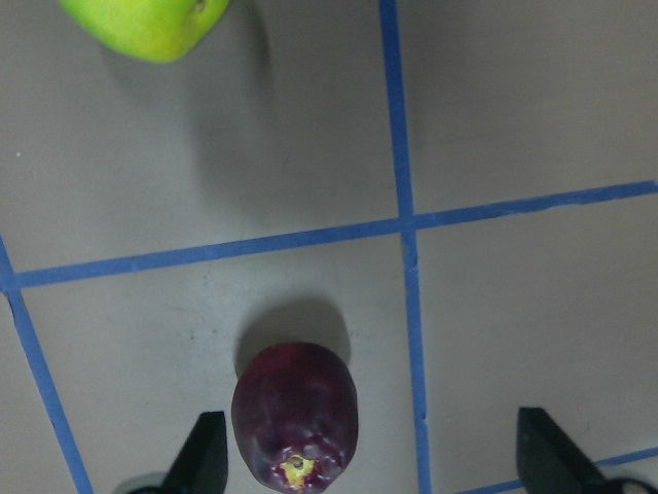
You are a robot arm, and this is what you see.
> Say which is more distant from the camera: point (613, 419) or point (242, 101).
point (613, 419)
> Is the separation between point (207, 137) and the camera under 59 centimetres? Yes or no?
yes
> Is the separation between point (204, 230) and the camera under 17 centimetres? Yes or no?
no
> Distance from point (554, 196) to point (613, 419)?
20.4 centimetres
